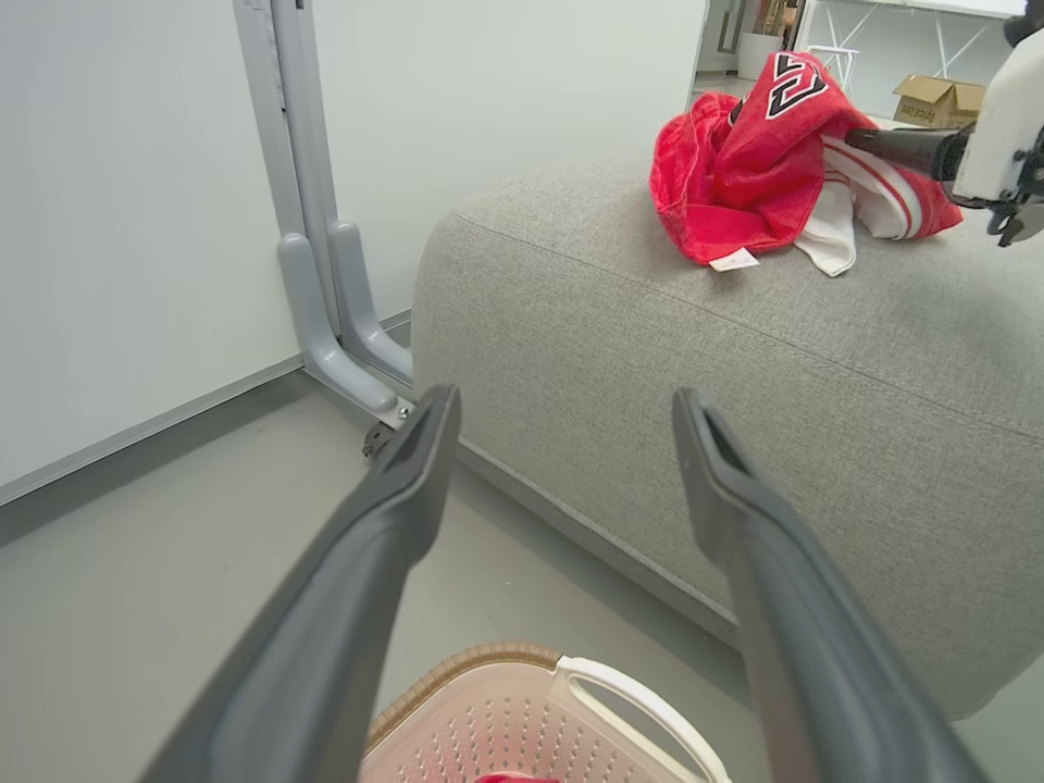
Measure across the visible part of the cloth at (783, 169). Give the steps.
Real size: about 13.8 cm
Endpoints: (743, 99), (841, 270)
Size in the image = sqrt((841 - 743)^2 + (270 - 99)^2) = 197 px
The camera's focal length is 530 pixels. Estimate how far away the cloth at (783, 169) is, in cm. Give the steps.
Distance from the camera = focal length * real size / size in the image = 530 * 13.8 / 197 = 37.1 cm
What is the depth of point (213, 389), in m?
0.618
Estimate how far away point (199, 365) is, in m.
0.596
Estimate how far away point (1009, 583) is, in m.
0.286
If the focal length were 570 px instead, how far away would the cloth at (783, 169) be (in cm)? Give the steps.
Distance from the camera = focal length * real size / size in the image = 570 * 13.8 / 197 = 39.9 cm
